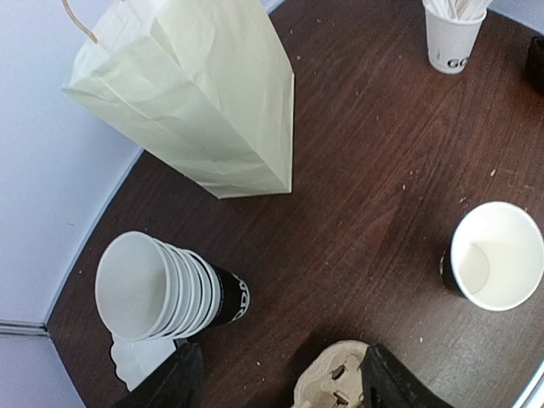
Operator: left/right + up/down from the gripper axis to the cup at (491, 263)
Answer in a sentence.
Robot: The sideways and vertical offset from the gripper's axis to the cup at (491, 263) is 236 mm right and 72 mm down.
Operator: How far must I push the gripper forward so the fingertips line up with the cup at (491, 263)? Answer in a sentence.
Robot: The gripper's remaining advance to be level with the cup at (491, 263) is 150 mm.
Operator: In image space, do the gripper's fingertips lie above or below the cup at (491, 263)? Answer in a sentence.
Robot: The gripper's fingertips appear below the cup at (491, 263) in the 2D image.
